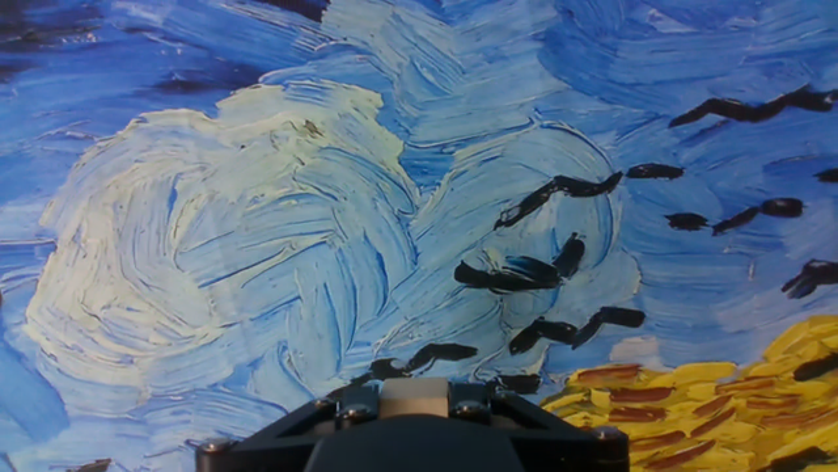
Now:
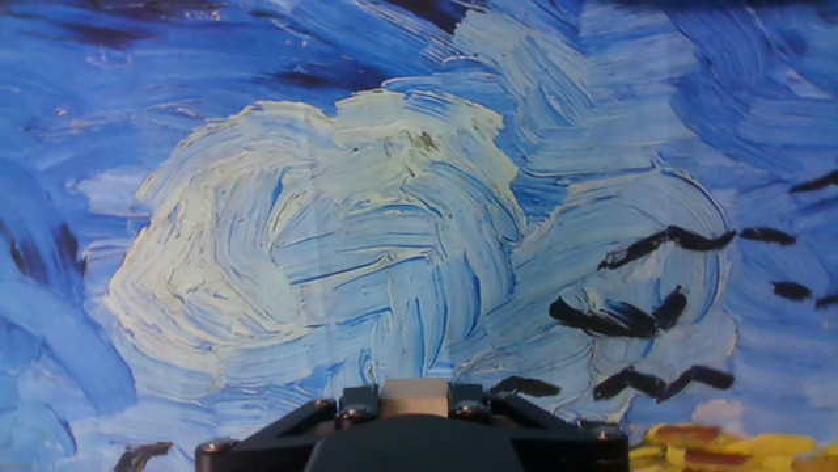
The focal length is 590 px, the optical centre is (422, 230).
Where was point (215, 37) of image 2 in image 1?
[92, 59]
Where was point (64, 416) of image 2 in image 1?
[3, 449]
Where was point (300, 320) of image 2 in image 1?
[213, 321]
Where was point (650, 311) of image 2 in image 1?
[550, 261]
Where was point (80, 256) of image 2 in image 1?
out of view
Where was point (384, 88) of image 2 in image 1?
[261, 83]
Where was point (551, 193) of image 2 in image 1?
[439, 162]
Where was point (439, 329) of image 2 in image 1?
[351, 310]
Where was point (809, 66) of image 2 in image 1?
[670, 3]
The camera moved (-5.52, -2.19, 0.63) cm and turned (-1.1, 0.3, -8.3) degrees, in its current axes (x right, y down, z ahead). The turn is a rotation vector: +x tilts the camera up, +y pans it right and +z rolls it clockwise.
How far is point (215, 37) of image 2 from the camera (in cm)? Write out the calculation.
Match in image 1: (92, 59)
Lens distortion: small
Corrected for the turn = (92, 59) rotated by (1.1, -0.3, 8.3) degrees = (115, 0)
Disparity in x = 115 − 215 = -100 px
Pixels from centre = 115 − 422 = -307 px
Depth = (focal length × move right − pixels from centre × move ahead) / disparity = (590 × (-5.52) − (-307) × 0.63) / (-100) = (-3256.8 − (-193.41)) / (-100) = -3063.39 / (-100) = 30.6 cm
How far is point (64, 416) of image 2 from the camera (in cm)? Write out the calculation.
Match in image 1: (3, 449)
Lens distortion: small
Corrected for the turn = (3, 449) rotated by (1.1, -0.3, 8.3) degrees = (-26, 374)
Disparity in x = -26 − 64 = -90 px
Pixels from centre = -26 − 422 = -448 px
Depth = (focal length × move right − pixels from centre × move ahead) / disparity = (590 × (-5.52) − (-448) × 0.63) / (-90) = (-3256.8 − (-282.24)) / (-90) = -2974.56 / (-90) = 33.1 cm
